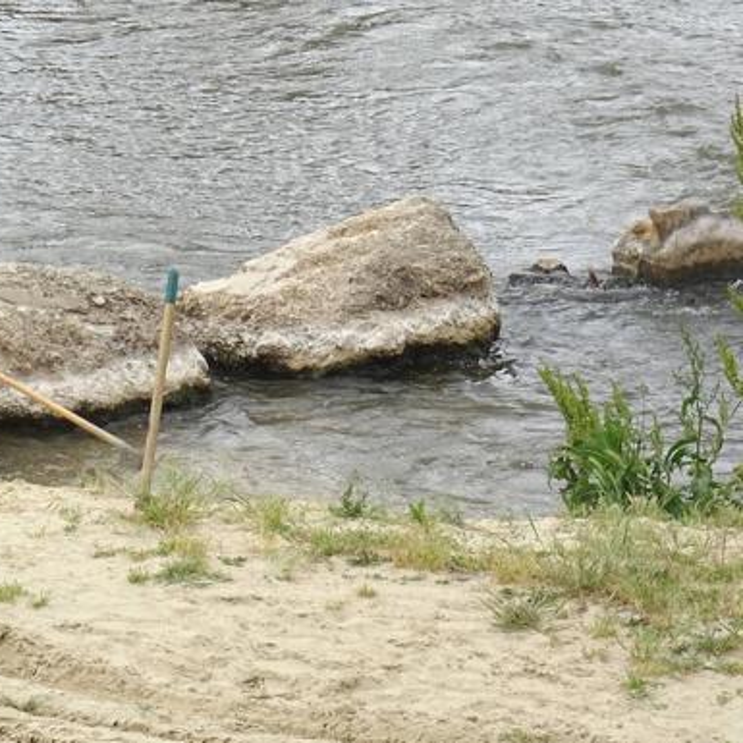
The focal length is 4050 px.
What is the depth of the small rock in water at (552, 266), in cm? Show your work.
Edge pixels: (530, 268), (568, 268)
Physical size: about 28.1 cm
Apparent size = 568 - 530 = 38 px
Depth = focal length * physical size / apparent size = 4050 * 28.1 / 38 = 2994.9 cm
